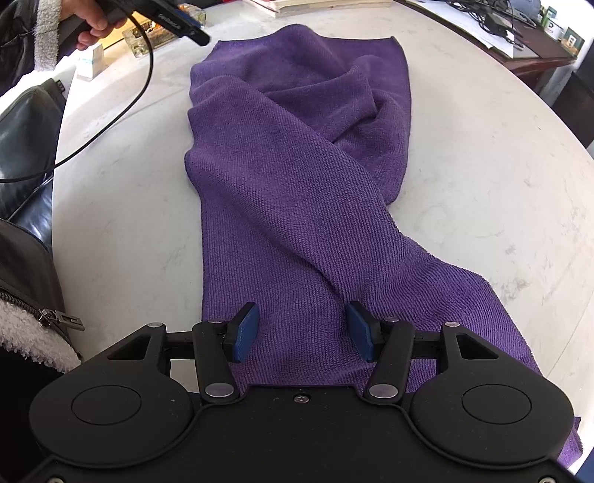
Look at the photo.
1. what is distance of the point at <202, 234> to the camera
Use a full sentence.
Seen from the camera, the point at <202, 234> lies at a depth of 0.172 metres.
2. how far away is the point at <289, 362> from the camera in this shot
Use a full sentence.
The camera is separated from the point at <289, 362> by 0.133 metres.
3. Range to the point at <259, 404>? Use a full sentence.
The point at <259, 404> lies at roughly 0.052 metres from the camera.
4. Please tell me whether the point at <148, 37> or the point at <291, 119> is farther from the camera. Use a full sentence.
For the point at <148, 37> versus the point at <291, 119>, the deeper object is the point at <148, 37>.
